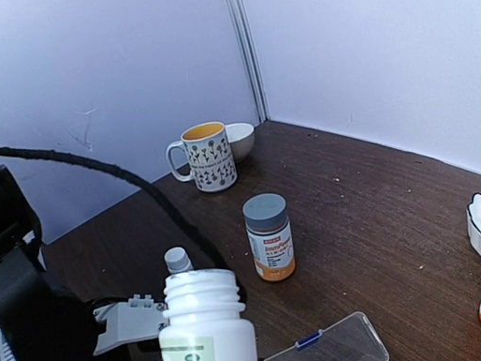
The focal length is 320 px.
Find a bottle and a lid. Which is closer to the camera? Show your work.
Bottle: pixel (207, 344), depth ≈ 7.6 cm
Lid: pixel (265, 209), depth ≈ 36.2 cm
Depths: 7.6 < 36.2
Answer: bottle
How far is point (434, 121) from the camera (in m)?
0.511
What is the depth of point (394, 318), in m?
0.304
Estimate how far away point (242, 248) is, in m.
0.478
